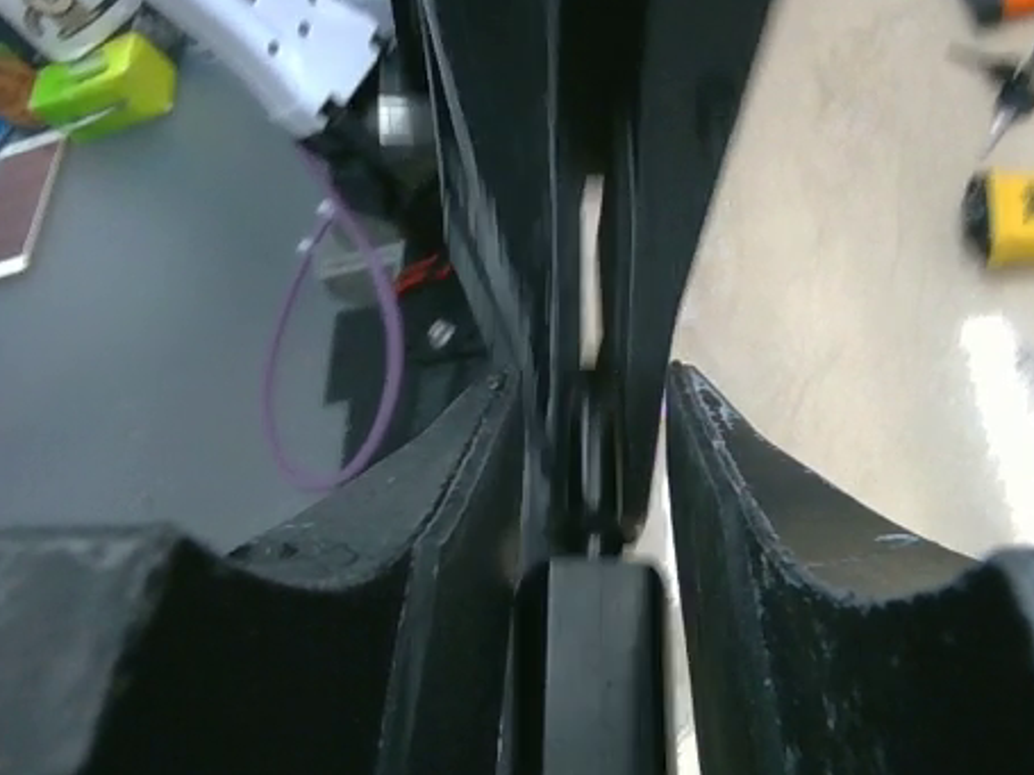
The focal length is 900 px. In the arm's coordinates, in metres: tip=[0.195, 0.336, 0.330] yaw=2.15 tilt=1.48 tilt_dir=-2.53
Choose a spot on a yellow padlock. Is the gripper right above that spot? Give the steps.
Yellow padlock: pixel (1019, 214)
Spot straight below the gripper: (602, 392)
Gap right in the image: about 0.133 m
Gap up in the image: about 0.205 m
Image right, in the arm's axes = (cos(yaw), sin(yaw)) = (cos(2.15), sin(2.15)) = (-0.547, 0.837)
Image up, in the arm's axes = (-sin(yaw), cos(yaw)) = (-0.837, -0.547)
Move = gap right * image right + gap up * image up = 0.133 * (-0.547, 0.837) + 0.205 * (-0.837, -0.547) = (-0.244, -0.001) m
Target = tip + move = (0.195, 0.336) + (-0.244, -0.001) = (-0.049, 0.335) m
Distance to move = sqrt((-0.244)^2 + (-0.001)^2) = 0.244 m
Lined up (within 0.02 m)? 0.244 >= 0.02, so no
